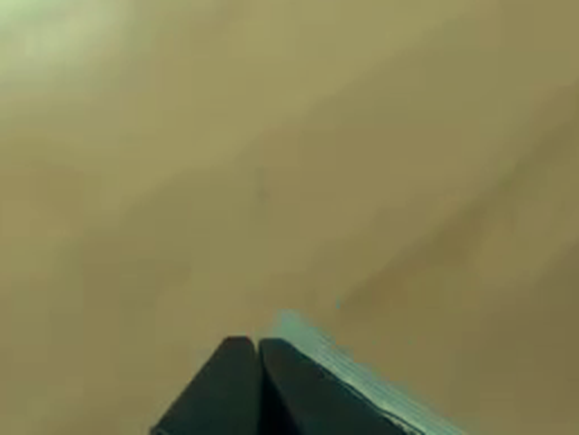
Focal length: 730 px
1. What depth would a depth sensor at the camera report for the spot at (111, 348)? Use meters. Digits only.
0.197
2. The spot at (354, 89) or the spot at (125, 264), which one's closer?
spot at (125, 264)
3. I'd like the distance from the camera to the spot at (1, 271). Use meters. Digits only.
0.205
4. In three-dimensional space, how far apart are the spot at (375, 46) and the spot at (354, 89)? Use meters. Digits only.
0.024
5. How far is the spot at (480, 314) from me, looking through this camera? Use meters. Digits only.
0.220
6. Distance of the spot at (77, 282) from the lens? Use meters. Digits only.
0.207
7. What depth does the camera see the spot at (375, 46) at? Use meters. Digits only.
0.278
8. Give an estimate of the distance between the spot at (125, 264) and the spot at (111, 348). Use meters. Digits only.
0.027
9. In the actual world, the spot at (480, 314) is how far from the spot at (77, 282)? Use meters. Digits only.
0.118
